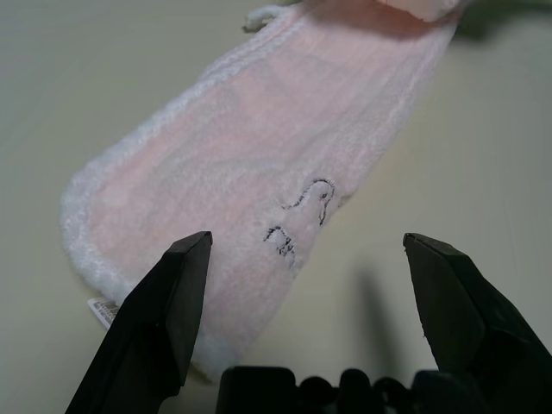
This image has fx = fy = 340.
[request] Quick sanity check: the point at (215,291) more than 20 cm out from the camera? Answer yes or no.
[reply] No
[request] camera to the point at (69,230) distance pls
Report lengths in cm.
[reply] Approx. 14.5 cm
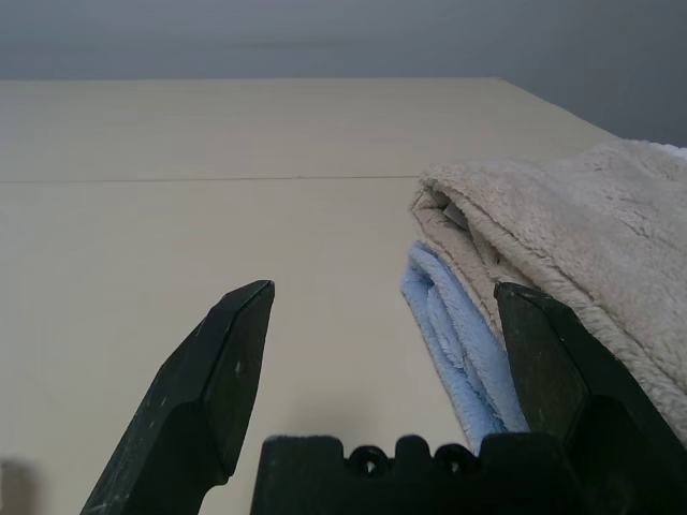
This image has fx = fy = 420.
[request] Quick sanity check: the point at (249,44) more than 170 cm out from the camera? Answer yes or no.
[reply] No
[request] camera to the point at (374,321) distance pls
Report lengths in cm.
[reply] Approx. 23.0 cm
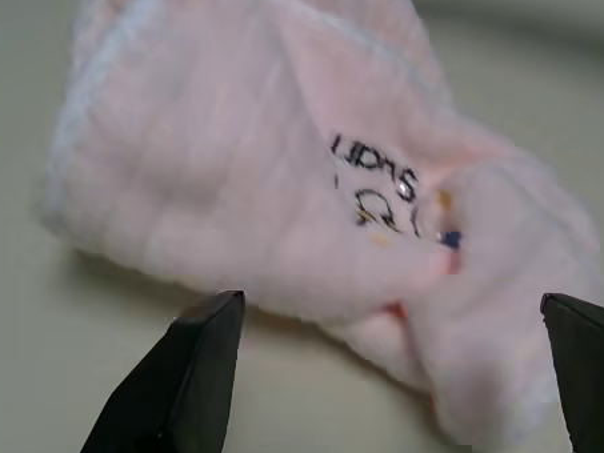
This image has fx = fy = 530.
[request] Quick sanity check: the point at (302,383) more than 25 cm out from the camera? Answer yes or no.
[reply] No
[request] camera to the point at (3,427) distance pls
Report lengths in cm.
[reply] Approx. 18.1 cm
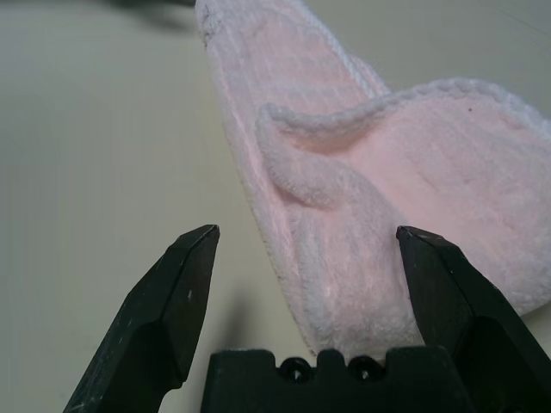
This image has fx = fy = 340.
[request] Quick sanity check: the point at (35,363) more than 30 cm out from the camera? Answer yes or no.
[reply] No
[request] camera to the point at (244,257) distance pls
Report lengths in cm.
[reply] Approx. 16.8 cm
